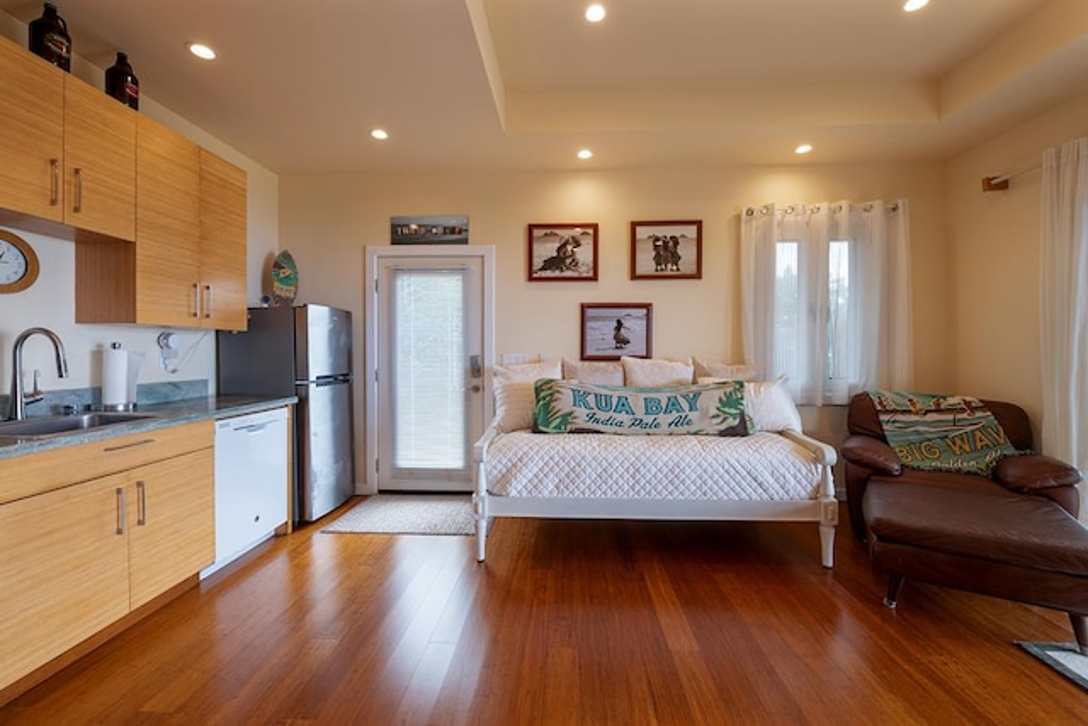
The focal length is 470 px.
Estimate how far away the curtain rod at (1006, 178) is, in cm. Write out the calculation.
Endpoints: (981, 185), (1040, 166)
Real size ≈ 39.6 cm
Apparent size = √((1040 - 981)² + (185 - 166)²) = 62 px
Depth = focal length · real size / apparent size = 470 · 39.6 / 62 = 300.2 cm
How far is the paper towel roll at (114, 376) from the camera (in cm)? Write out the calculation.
Endpoints: (116, 343), (114, 409)
Real size ≈ 31.2 cm
Apparent size = √((116 - 114)² + (409 - 343)²) = 66 px
Depth = focal length · real size / apparent size = 470 · 31.2 / 66 = 222.2 cm
